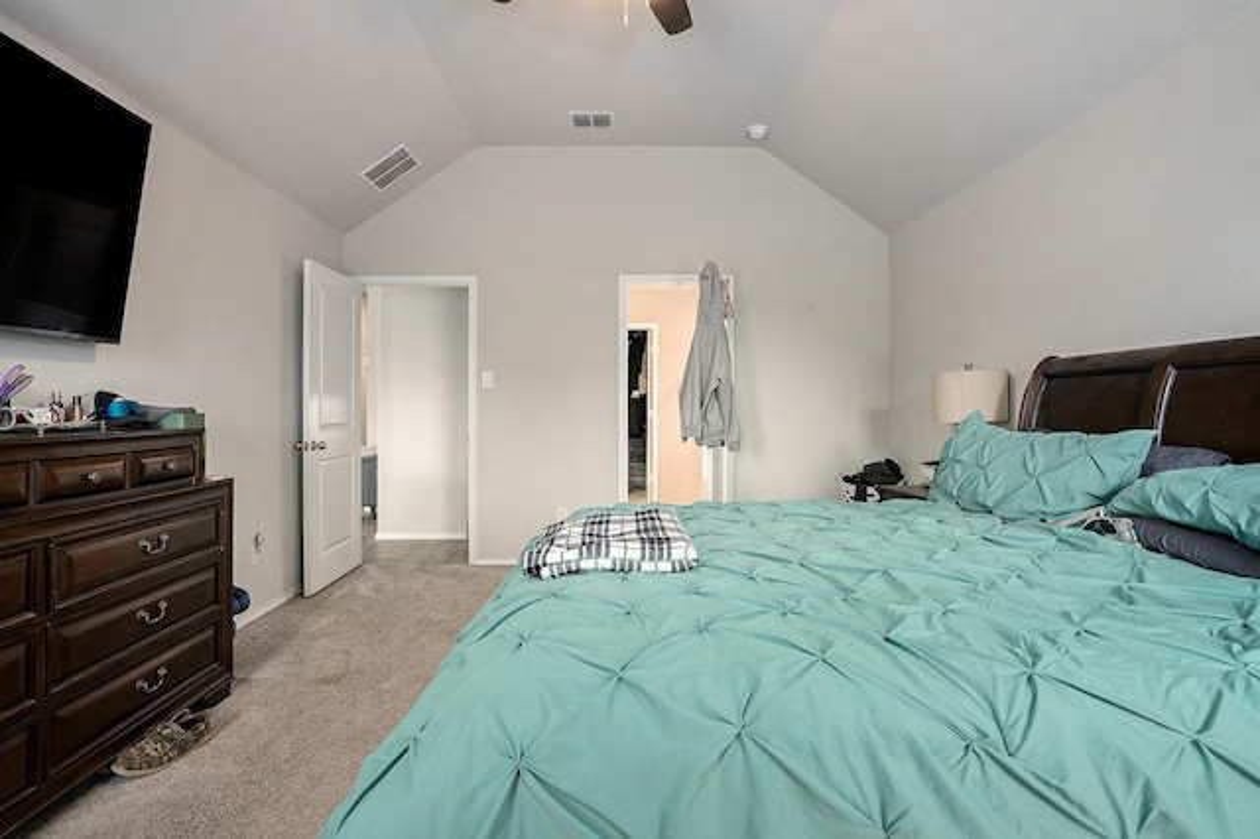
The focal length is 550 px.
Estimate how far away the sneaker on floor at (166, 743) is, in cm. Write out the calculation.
Opposite edges: (115, 775), (206, 714)
True size ≈ 36.1 cm
Apparent size = √((206 − 115)² + (775 − 714)²) = 110 px
Distance from the camera = focal length × true size / apparent size = 550 × 36.1 / 110 = 180.5 cm
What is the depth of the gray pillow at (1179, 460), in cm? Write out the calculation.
Opposite edges: (1140, 471), (1230, 459)
True size ≈ 29.8 cm
Apparent size = √((1230 − 1140)² + (471 − 459)²) = 91 px
Distance from the camera = focal length × true size / apparent size = 550 × 29.8 / 91 = 180.1 cm
